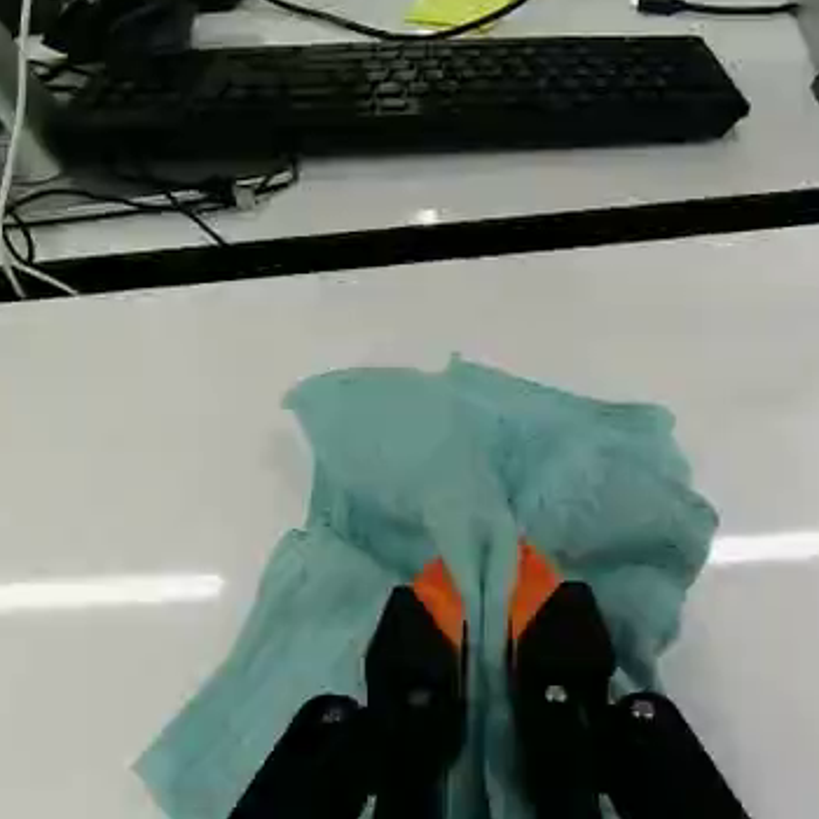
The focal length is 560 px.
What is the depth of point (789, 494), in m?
0.243
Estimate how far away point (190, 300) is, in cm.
31.4
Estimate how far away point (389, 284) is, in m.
0.315
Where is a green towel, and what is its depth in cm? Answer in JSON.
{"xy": [464, 462], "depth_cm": 17.9}
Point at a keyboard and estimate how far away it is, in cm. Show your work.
Location: (359, 99)
Opposite edges: (68, 106), (737, 87)
Apparent span = √((737 - 68)² + (106 - 87)²) = 669 px
True span ≈ 43.2 cm
Depth = focal length × true span / apparent span = 560 × 43.2 / 669 = 36.2 cm
